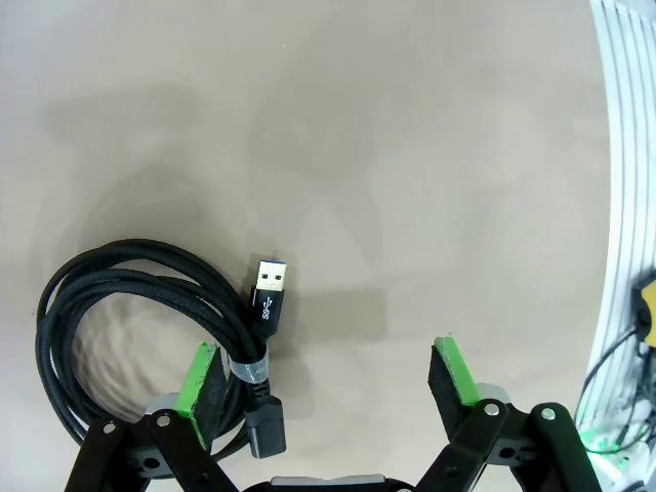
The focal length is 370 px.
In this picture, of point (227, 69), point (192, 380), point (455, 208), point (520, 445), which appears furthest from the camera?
point (455, 208)

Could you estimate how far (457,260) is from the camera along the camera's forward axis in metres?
0.178

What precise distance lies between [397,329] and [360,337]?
0.019 metres

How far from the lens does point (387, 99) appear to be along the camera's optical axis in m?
0.157

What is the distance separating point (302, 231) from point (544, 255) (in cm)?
13.4

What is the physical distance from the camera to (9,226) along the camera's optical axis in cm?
14.8

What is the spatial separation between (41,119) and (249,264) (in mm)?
133

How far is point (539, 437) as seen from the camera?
8.3 centimetres

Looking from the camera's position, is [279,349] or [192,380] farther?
[279,349]

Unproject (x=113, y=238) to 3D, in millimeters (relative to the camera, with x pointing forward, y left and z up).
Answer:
(157, 102, 7)

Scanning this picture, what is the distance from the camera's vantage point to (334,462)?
7.86 inches

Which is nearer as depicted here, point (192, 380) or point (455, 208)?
point (192, 380)

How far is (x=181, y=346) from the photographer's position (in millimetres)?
173

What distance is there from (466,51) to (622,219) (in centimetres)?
36.0

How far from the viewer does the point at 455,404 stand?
0.349 ft

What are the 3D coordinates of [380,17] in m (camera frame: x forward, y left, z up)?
(0.147, -0.025, 0.109)

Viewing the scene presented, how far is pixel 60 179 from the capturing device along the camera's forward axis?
0.147m

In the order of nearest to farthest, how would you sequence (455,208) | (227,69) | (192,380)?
(192,380) < (227,69) < (455,208)

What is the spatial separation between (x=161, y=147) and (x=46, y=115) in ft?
0.231

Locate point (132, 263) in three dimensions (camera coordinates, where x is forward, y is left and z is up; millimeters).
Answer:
(158, 91, -5)

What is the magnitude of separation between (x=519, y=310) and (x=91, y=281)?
215mm

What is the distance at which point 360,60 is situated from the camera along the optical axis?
151mm
